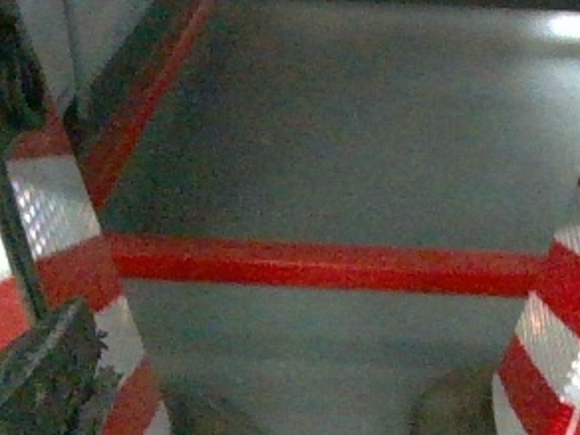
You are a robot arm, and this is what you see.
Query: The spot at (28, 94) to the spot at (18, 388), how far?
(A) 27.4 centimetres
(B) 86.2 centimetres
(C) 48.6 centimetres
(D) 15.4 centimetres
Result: C
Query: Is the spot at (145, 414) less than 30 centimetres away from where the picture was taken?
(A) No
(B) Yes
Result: A
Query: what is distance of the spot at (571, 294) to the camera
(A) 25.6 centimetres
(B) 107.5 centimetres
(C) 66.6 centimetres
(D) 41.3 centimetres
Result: C
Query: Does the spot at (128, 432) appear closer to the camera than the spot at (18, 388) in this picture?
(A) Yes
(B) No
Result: B
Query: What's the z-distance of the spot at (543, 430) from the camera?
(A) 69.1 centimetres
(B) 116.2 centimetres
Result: A
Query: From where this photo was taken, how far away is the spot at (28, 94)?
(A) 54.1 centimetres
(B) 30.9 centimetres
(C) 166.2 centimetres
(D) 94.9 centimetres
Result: A
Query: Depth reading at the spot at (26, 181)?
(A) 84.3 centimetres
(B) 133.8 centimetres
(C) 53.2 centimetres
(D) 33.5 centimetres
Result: C
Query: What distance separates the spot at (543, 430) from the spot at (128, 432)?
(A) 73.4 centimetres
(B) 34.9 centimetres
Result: B
